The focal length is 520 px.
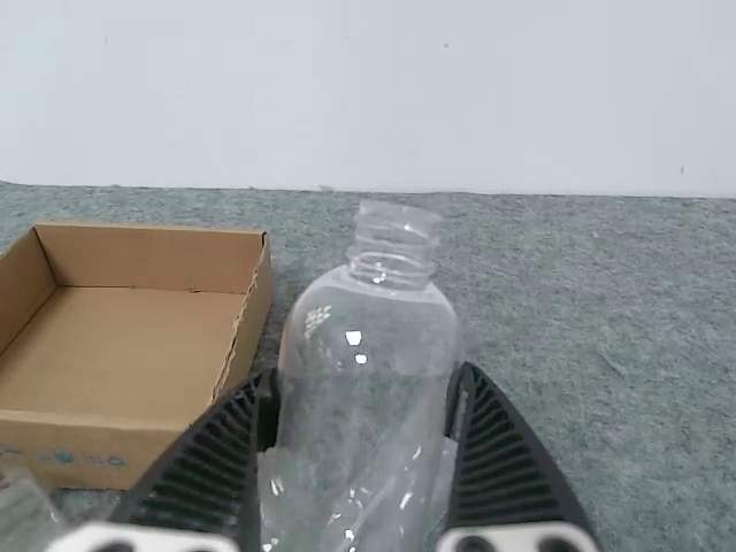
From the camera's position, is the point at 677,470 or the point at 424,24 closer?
the point at 677,470

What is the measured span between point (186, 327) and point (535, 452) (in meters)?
0.29

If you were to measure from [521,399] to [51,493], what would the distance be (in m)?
0.26

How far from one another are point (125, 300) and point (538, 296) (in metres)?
0.29

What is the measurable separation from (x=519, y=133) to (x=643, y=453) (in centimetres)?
29.0

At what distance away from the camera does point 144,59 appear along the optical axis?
16.77 inches

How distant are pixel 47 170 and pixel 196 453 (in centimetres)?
49.8

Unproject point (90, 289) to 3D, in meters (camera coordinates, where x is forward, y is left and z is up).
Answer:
(0.370, 0.205, -0.009)

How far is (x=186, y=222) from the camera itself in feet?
1.46

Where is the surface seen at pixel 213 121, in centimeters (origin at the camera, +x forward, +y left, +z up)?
(45.7, 14.6, 13.6)

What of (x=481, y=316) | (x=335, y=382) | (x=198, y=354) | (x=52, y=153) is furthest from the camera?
(x=52, y=153)

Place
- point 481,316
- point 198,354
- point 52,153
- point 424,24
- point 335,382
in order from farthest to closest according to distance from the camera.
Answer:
point 52,153
point 424,24
point 481,316
point 198,354
point 335,382

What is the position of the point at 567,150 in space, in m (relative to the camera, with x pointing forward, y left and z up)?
(0.475, -0.172, 0.116)

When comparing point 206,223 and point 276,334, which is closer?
point 276,334

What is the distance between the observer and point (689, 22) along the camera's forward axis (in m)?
0.41

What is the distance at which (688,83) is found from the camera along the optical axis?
0.44 m

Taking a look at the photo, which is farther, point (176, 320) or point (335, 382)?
point (176, 320)

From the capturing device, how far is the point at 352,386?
0.406 ft

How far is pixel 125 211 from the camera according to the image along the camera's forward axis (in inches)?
18.08

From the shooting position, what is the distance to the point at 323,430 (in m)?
0.12

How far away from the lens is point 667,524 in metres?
0.25

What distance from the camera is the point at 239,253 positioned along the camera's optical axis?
0.35 metres

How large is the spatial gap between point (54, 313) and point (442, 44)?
350mm
